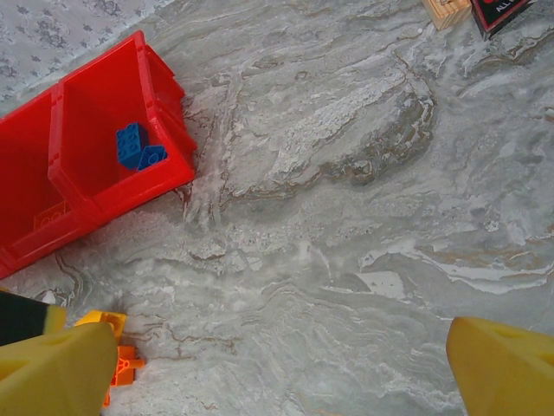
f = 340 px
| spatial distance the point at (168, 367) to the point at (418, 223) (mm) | 244 |
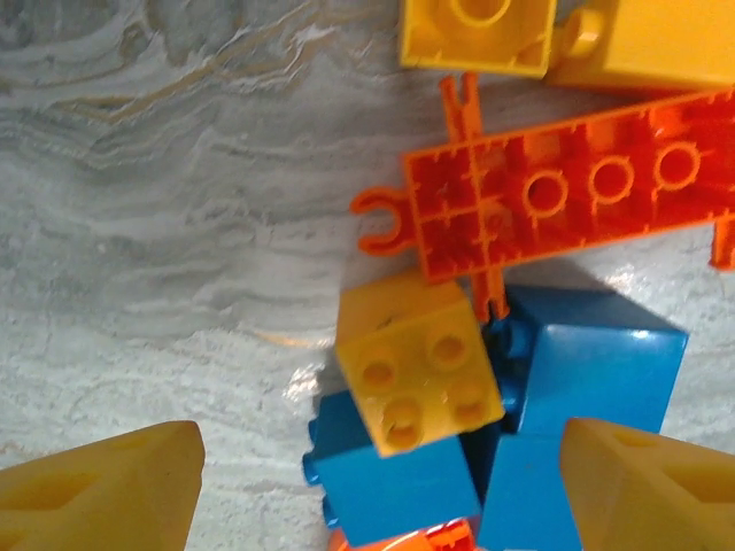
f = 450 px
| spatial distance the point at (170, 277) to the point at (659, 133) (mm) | 143 |
